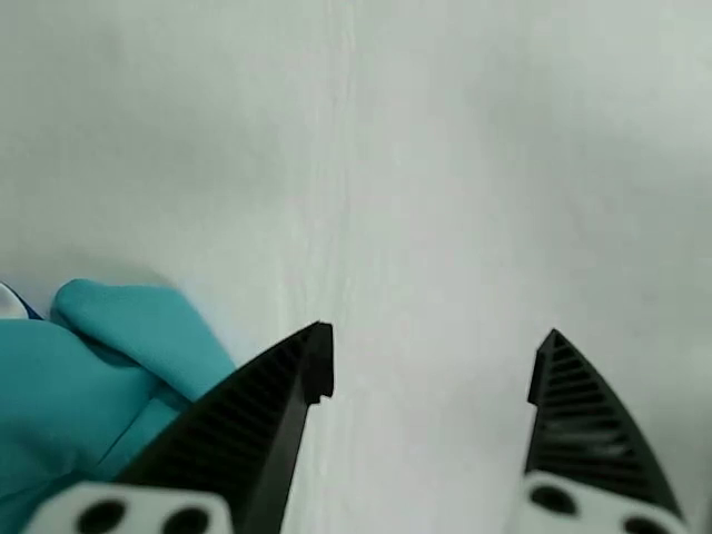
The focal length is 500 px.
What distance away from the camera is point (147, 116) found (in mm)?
242

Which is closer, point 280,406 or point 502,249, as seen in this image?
point 280,406

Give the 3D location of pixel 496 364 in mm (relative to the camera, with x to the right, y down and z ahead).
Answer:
(67, 47, 240)

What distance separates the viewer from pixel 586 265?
234 millimetres

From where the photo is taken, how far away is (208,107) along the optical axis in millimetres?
240

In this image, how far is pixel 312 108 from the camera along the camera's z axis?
23.8 centimetres

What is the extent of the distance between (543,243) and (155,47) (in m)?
0.206

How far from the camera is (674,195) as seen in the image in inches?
9.06

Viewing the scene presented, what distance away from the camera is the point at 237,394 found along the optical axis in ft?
0.327

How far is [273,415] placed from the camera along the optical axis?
0.096 meters

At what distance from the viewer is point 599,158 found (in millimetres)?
231

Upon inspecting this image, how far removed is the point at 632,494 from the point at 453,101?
19.2 centimetres

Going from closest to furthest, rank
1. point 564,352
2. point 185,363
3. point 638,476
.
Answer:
point 638,476, point 564,352, point 185,363

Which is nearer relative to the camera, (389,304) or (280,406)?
(280,406)

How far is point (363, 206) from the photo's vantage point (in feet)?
0.784

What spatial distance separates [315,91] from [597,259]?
0.503ft

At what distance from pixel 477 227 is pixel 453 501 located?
0.437ft

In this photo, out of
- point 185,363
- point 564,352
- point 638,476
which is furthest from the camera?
point 185,363

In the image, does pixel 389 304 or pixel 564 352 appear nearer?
pixel 564 352

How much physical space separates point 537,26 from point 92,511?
246 mm

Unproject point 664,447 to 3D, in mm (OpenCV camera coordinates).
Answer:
(145, 86, 237)

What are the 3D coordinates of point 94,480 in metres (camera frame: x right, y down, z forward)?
(-0.096, 0.079, 0.185)

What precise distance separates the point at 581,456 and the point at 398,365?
160 millimetres
